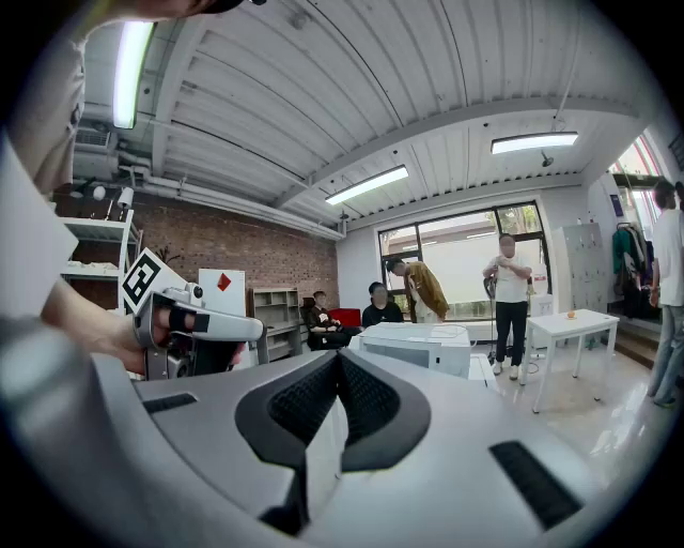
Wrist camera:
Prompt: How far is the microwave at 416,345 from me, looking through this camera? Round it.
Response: ~22 inches.

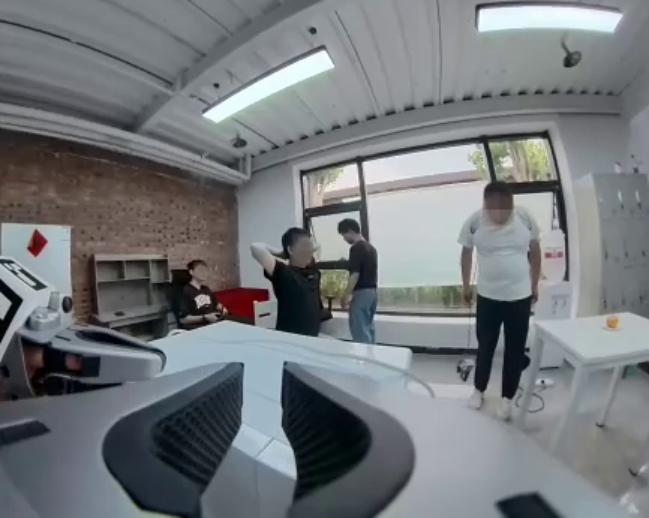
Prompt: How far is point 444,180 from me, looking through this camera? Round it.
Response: ~118 inches.

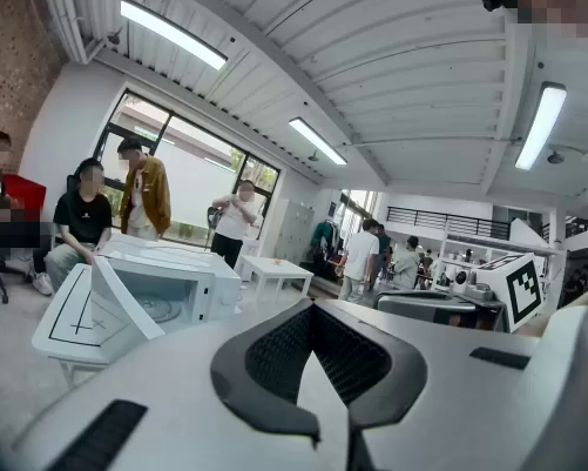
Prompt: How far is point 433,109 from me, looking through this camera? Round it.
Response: ~52 inches.

